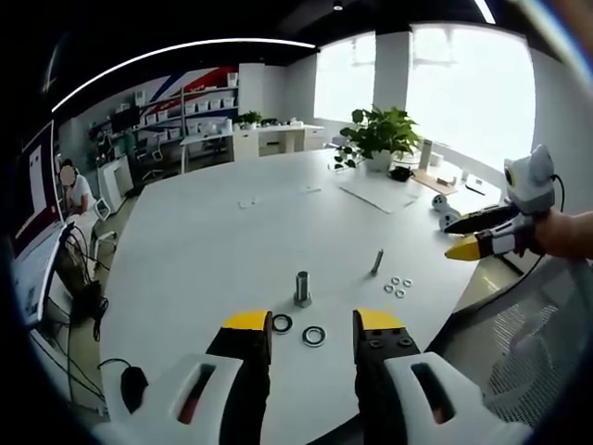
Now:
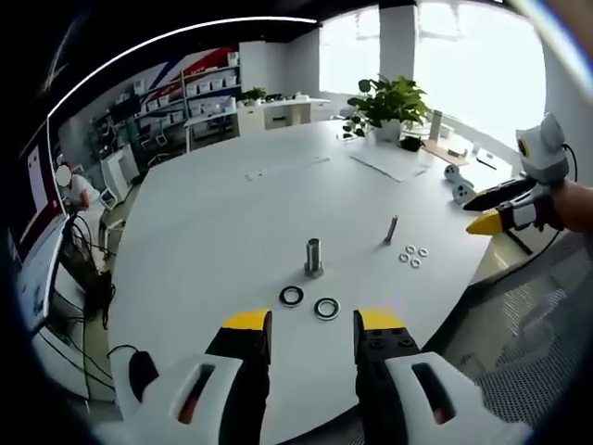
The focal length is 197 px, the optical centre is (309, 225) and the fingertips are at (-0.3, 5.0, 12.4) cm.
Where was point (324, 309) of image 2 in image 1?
[312, 336]
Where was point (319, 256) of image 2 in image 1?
[307, 287]
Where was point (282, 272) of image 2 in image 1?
[272, 300]
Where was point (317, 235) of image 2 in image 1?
[306, 267]
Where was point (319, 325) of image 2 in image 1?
[307, 351]
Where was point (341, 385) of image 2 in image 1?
[337, 398]
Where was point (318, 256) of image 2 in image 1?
[306, 287]
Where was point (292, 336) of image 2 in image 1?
[282, 360]
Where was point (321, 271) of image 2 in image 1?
[309, 301]
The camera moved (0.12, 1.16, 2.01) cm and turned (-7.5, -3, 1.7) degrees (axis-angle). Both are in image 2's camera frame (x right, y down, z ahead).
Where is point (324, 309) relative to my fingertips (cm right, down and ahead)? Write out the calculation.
Same point in image 1: (312, 336)
Lens distortion: too large to triangulate
Depth by eye ≈ 26.3 cm
Right of the camera ≈ 2.1 cm
Down from the camera ≈ 12.0 cm
From the fingertips = (right, down, depth) - fingertips = (2.1, 12.0, 26.3) - (-0.3, 5.0, 12.4) = (2.4, 7.0, 13.9) cm
Between the fingers? no
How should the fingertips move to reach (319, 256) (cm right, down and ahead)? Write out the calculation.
Same point in image 1: (307, 287)
Lens distortion: small
Without the rotation = (307, 287) rotated by (7.5, 3, -1.7) degrees = (319, 260)
Disparity in y = 260 - 256 = 4 px, too small to triangulate
Depth by eye ≈ 28.8 cm
Right of the camera = (x - centre x) × depth / focal length = (319 - 309) × 28.8 / 197 = 1.5 cm
Down from the camera = (y - centre y) × depth / focal length = (256 - 225) × 28.8 / 197 = 4.5 cm
From the fingertips = (right, down, depth) - fingertips = (1.5, 4.5, 28.8) - (-0.3, 5.0, 12.4) = (1.8, -0.5, 16.4) cm
Between the fingers? no
